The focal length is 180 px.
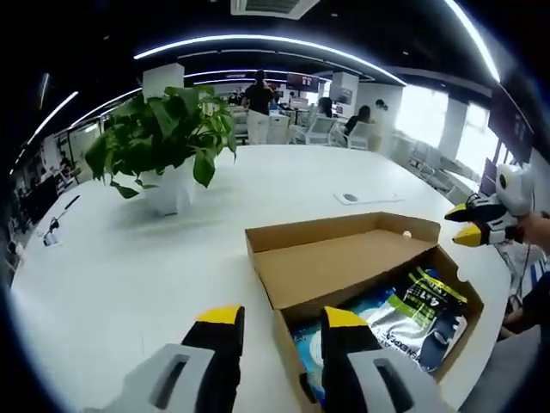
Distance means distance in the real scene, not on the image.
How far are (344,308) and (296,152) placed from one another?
759 millimetres

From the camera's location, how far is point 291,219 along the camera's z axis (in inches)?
15.56

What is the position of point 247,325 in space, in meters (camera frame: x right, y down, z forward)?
(-0.047, 0.134, 0.209)

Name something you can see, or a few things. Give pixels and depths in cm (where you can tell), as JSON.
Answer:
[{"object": "potted plant", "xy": [163, 142]}, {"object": "lid", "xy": [339, 267], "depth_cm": 23.0}]

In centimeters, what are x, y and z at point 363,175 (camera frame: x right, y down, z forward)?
(32.2, -19.2, 66.5)

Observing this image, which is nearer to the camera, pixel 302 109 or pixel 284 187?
pixel 284 187

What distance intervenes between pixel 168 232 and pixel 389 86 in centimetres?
598.9

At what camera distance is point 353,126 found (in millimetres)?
2408

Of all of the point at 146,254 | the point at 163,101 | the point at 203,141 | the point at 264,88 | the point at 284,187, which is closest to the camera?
the point at 163,101

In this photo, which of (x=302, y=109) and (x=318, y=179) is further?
(x=302, y=109)

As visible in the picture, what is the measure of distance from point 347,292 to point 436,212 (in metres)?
0.628

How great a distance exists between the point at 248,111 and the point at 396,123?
4.067 metres

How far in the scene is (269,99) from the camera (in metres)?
2.128

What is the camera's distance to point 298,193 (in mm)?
493

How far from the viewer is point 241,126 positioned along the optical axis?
2520 millimetres

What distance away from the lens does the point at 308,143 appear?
2.407 meters

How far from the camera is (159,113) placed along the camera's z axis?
0.192 meters

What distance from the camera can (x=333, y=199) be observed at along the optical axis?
48.4 cm
